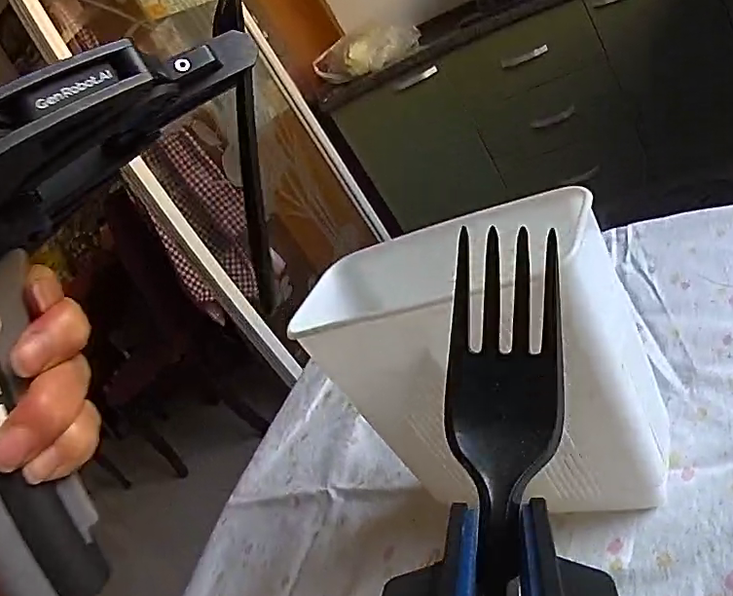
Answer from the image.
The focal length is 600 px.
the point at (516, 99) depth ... 1.73 metres
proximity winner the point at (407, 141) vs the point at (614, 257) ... the point at (614, 257)
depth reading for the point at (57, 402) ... 0.16 metres
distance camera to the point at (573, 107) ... 1.70 metres
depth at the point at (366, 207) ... 1.97 metres
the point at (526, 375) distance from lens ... 0.13 metres
